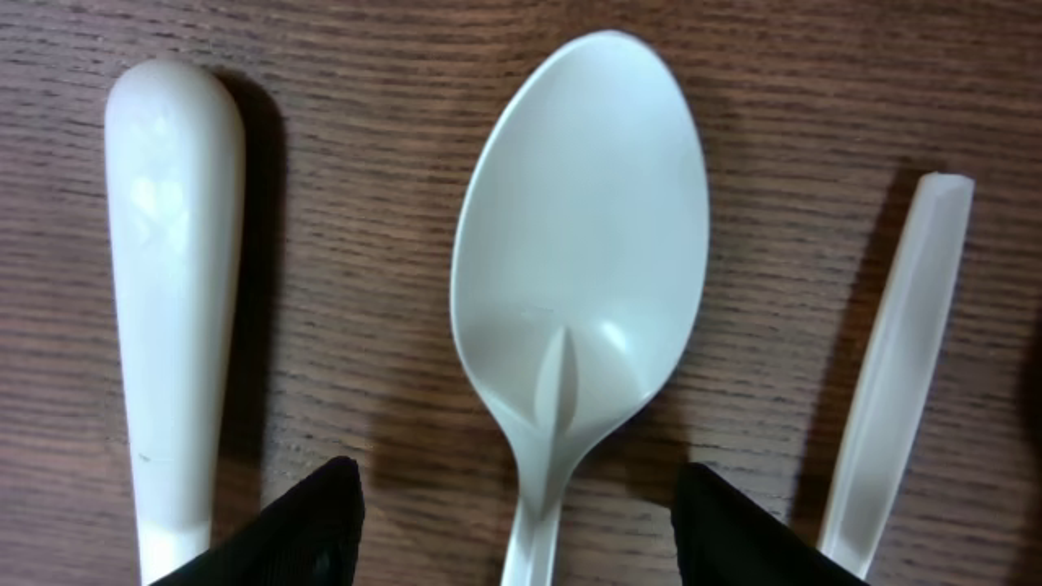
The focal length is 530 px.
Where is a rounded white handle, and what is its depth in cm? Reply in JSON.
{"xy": [171, 293], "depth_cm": 8.2}
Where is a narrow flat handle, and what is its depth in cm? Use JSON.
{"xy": [896, 391], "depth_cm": 8.7}
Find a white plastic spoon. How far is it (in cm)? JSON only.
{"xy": [578, 244], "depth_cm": 8.3}
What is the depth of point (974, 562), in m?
0.099
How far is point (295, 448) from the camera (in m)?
0.101
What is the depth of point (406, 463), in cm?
10.0
